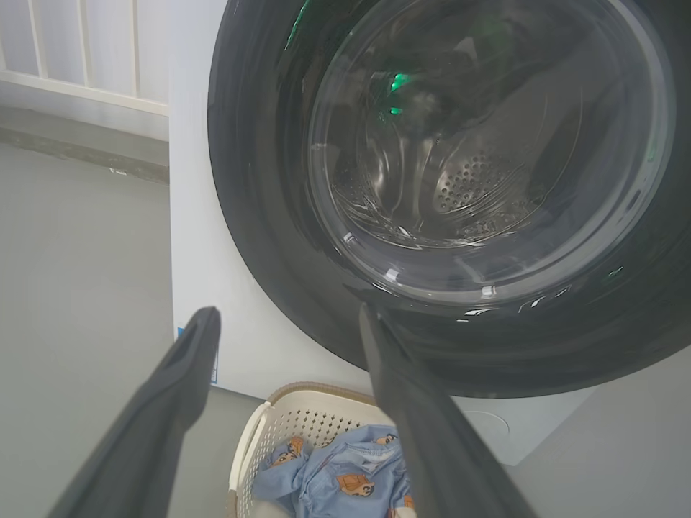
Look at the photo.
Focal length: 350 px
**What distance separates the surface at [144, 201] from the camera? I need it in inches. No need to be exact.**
Depth: 39 in.

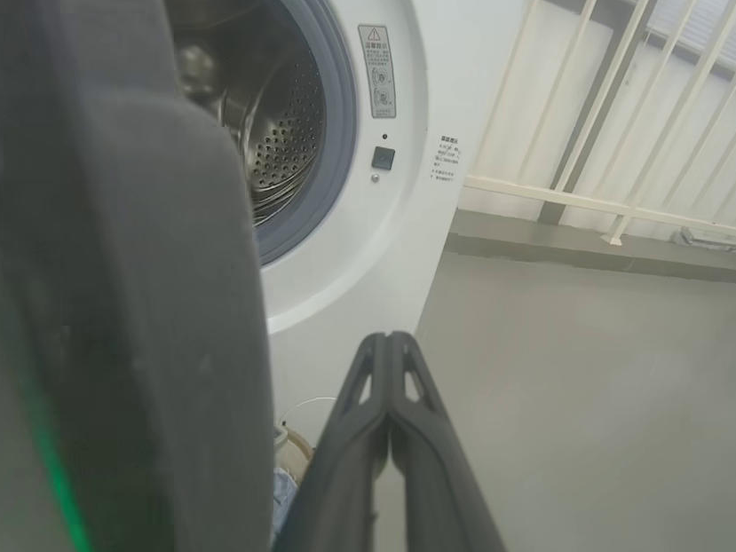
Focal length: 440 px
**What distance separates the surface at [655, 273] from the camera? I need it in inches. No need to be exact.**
Depth: 58 in.

